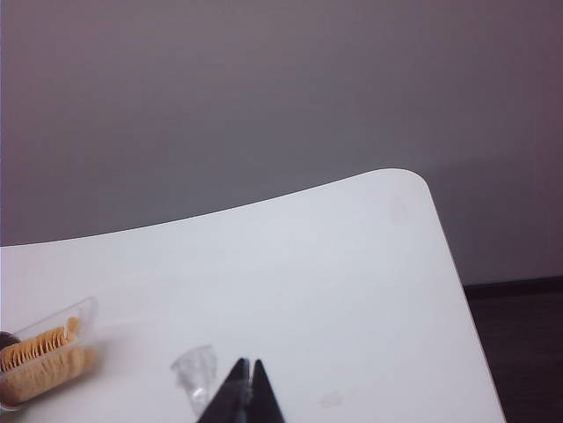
distance camera the chips seen at <35, 361>
a) 0.336 metres b) 0.150 metres c) 0.224 metres d) 0.502 metres
a
Point <165, 280> further away than point <167, 23>?
a) No b) Yes
a
Tell me whether point <352, 97> is closer to the camera than point <22, 137>.
a) No b) Yes
b
How do point <84, 100> and point <271, 262> compare, which is closer to the camera?
a) point <84, 100> b) point <271, 262>
b
For the log: distance between point <22, 137> and the chips seen at <35, 361>?
a) 0.686 metres b) 1.241 metres
a
Estimate how far from the lens point <534, 39> is.
a) 2.297 metres b) 1.210 metres c) 0.637 metres
c
